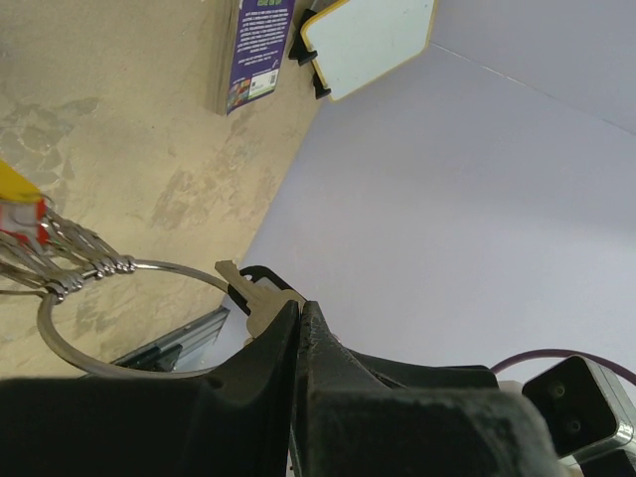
**Question:** How far does the camera sit from point (x=517, y=114)? Give it in inches. A rough figure will do.
**Answer:** It's about 30 inches away.

**Question:** How far does the camera sit from point (x=549, y=227)? Give it in inches. A rough figure will do.
**Answer:** It's about 30 inches away.

**Question:** How far does the camera sit from point (x=619, y=73)? Give it in inches. A rough figure will do.
**Answer:** It's about 23 inches away.

**Question:** How far does the camera sit from point (x=42, y=157)? Give it in inches. A rough figure will do.
**Answer:** It's about 11 inches away.

**Question:** How far does the camera sit from point (x=55, y=161)? Give it in inches. A rough figure will do.
**Answer:** It's about 12 inches away.

**Question:** How far does the camera sit from point (x=314, y=120)? Give it in inches. A rough figure will do.
**Answer:** It's about 33 inches away.

**Question:** Find the distance between point (x=586, y=410) and the camera. Give it in inches. A rough figure will do.
**Answer:** The camera is 7 inches from point (x=586, y=410).

**Question:** Please give distance of point (x=314, y=120) from point (x=619, y=73). Give it in inches. A rough figure will do.
**Answer:** It's about 21 inches.

